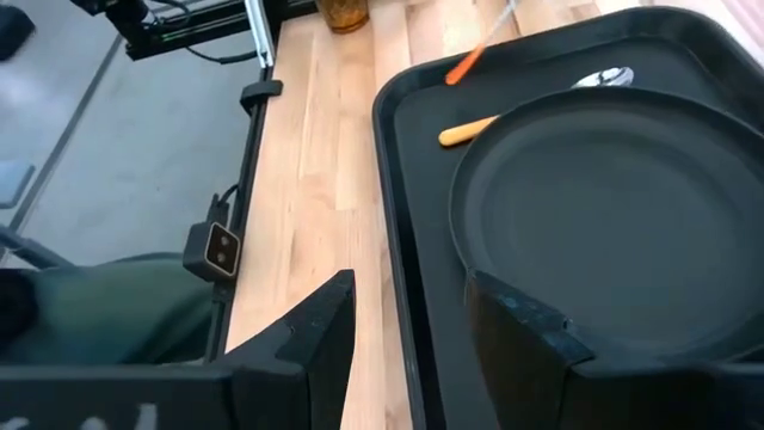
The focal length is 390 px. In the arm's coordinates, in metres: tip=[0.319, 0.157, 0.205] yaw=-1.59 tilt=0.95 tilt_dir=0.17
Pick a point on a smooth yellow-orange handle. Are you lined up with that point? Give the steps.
Smooth yellow-orange handle: at (457, 135)
Where the gripper would land if it went straight down: (465, 394)
Gap right in the picture: about 0.020 m, after correcting for the viewing angle (in raw pixels, the point is left of the landing spot)
Gap up in the picture: about 0.247 m
Picture right, in the arm's axes = (cos(yaw), sin(yaw)) = (cos(-1.59), sin(-1.59)) = (-0.019, -1.000)
Picture up, in the arm's axes = (-sin(yaw), cos(yaw)) = (1.000, -0.019)
Move = gap right * picture right + gap up * picture up = 0.020 * (-0.019, -1.000) + 0.247 * (1.000, -0.019) = (0.247, -0.025) m
New position = tip + move = (0.319, 0.157) + (0.247, -0.025) = (0.566, 0.132) m
Length of the move = sqrt(0.247^2 + (-0.025)^2) = 0.248 m
Lined up (within 0.02 m)? 0.248 >= 0.02, so no
